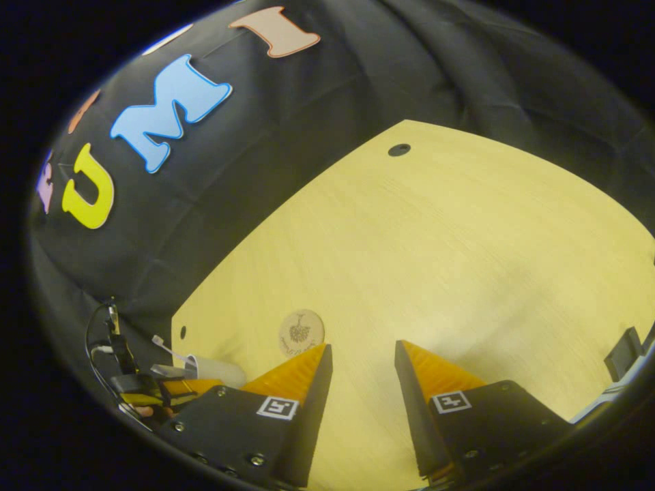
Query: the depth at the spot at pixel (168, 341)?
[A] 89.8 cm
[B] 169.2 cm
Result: [A]
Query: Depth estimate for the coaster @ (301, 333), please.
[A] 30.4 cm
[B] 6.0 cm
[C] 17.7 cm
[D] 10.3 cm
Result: [A]
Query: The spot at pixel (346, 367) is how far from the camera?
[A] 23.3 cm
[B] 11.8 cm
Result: [A]
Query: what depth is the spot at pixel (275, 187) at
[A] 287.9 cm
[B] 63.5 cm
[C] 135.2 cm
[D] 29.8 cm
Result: [B]
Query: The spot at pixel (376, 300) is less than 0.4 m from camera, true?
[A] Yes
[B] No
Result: [A]
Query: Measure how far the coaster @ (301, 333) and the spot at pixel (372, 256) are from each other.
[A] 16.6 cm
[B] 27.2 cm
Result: [A]
